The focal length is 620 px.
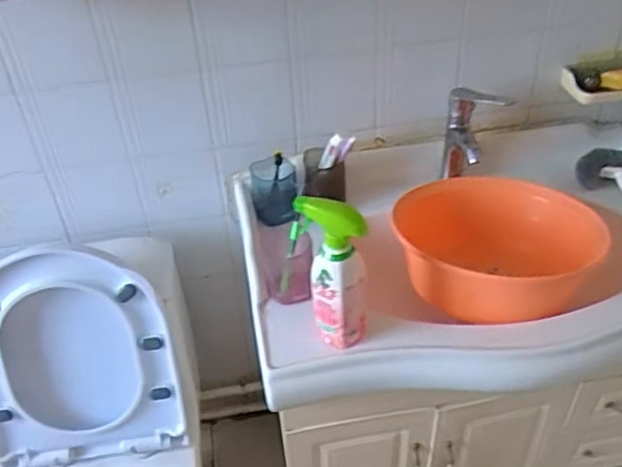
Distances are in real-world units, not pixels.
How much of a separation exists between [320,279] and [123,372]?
1.380 ft

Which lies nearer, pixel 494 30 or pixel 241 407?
pixel 494 30

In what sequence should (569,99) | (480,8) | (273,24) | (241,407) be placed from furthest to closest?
1. (241,407)
2. (569,99)
3. (480,8)
4. (273,24)

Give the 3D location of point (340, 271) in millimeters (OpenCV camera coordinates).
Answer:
(39, 49, 811)

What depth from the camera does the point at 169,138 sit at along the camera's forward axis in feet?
3.593

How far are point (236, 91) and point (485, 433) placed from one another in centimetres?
73.7

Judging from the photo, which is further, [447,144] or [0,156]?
[447,144]

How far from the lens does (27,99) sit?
99.1 cm

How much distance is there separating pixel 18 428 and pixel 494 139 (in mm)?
1021

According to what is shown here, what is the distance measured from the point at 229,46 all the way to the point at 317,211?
1.192 ft

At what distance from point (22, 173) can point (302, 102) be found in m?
0.499

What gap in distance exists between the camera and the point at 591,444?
120.0 cm

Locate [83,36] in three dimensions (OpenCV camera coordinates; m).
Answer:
(-0.338, -0.292, 0.923)

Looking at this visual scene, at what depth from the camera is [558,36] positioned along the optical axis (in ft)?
3.866

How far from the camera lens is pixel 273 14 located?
0.957 m

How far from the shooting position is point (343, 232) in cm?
78.9

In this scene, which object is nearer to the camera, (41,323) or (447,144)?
(41,323)

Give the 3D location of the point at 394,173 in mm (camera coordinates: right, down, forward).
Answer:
(161, -116, 1205)

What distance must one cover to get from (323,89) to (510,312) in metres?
0.485

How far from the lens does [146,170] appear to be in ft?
3.681

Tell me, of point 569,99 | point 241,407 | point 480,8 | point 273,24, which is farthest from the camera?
point 241,407

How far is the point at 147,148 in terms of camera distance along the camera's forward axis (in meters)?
1.098

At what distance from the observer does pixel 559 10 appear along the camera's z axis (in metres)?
1.125
